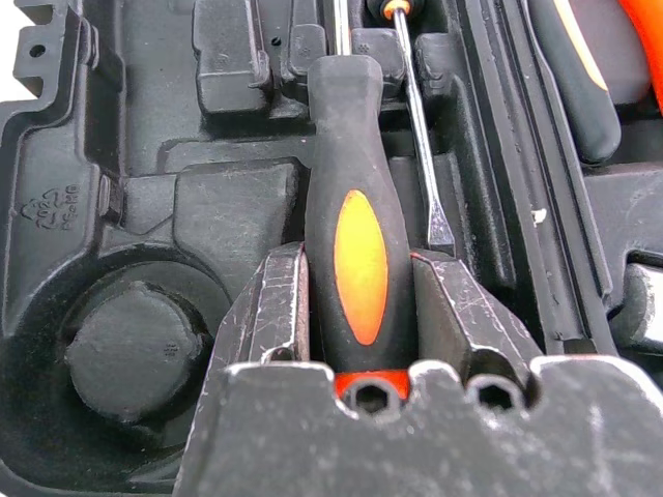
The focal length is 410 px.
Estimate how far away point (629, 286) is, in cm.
10.7
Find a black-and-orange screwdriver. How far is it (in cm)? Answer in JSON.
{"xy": [358, 260], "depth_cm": 8.4}
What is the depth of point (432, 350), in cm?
7.3
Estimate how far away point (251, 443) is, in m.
0.043
